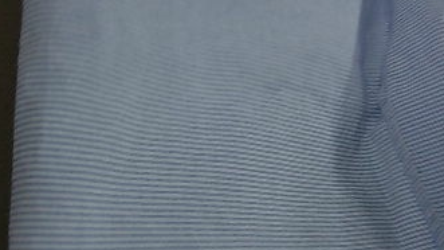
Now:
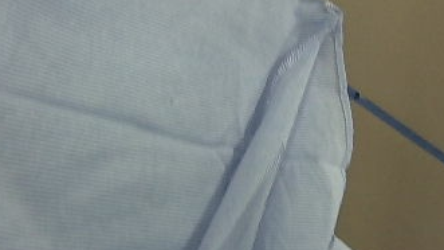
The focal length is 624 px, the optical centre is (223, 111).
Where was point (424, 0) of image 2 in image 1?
out of view
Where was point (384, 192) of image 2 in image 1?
out of view
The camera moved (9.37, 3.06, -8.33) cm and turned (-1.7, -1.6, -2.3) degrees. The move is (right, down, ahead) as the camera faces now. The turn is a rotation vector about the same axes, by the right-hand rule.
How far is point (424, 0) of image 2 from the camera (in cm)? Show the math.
Match in image 1: out of view, so can't triangulate
Depth by eye ≈ 64.0 cm
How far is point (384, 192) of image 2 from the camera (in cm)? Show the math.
Match in image 1: out of view, so can't triangulate
Depth by eye ≈ 56.2 cm
